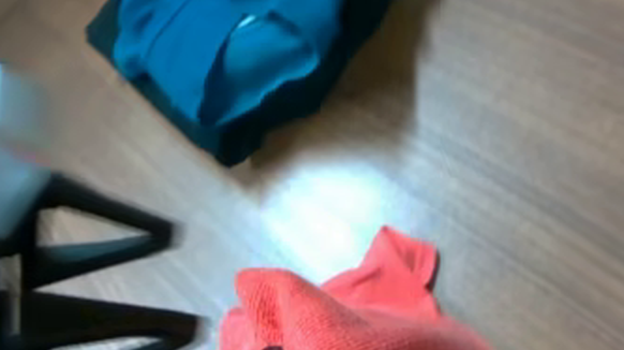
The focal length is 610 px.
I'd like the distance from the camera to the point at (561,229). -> Maybe 43.7 cm.
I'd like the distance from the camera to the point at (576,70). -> Maybe 48.6 cm.
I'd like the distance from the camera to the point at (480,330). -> Maybe 42.7 cm.
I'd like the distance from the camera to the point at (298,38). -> Maybe 46.6 cm.
